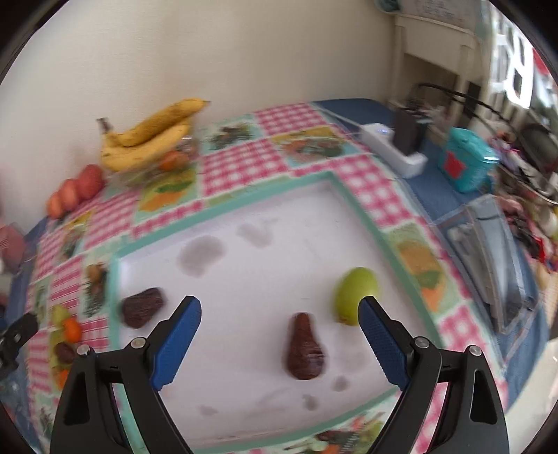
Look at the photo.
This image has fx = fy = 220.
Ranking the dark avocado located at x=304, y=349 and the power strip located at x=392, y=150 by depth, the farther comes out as the power strip.
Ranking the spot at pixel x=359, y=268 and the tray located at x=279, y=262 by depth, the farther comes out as the tray located at x=279, y=262.
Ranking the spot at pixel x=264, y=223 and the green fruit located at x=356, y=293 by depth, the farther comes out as the spot at pixel x=264, y=223.
